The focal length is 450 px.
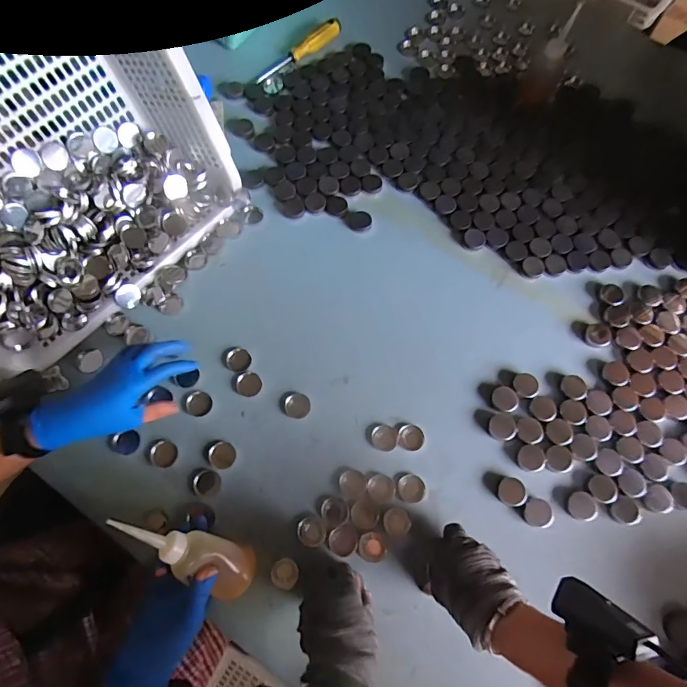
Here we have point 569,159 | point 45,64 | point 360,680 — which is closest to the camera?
point 360,680

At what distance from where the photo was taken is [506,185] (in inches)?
28.70

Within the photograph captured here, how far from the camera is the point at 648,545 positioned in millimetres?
554

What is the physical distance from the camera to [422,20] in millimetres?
860

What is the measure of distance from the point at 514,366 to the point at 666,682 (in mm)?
384

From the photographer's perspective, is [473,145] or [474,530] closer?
[474,530]

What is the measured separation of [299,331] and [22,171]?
41.3 centimetres

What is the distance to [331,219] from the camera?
27.64 inches

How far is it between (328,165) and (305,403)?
1.287 ft

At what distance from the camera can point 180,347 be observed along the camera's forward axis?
0.574m

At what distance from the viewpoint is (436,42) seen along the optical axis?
0.843 m

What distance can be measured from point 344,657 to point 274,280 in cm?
46.9

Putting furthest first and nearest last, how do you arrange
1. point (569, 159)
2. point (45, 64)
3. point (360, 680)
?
1. point (569, 159)
2. point (45, 64)
3. point (360, 680)

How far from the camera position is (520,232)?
0.700 meters

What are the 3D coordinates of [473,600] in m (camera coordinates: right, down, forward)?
(0.134, 0.265, 0.464)

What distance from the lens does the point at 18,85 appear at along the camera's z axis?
53.3 centimetres

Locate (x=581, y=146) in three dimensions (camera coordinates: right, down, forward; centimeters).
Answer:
(39.5, -32.9, 75.0)

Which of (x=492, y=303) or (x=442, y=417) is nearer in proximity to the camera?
(x=442, y=417)

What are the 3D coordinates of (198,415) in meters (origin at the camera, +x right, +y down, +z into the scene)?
(-0.192, 0.095, 0.588)

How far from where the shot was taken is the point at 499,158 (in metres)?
0.754

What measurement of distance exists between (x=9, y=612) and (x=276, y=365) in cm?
42.0

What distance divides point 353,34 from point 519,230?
49.6 cm

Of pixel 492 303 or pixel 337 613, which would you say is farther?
pixel 492 303
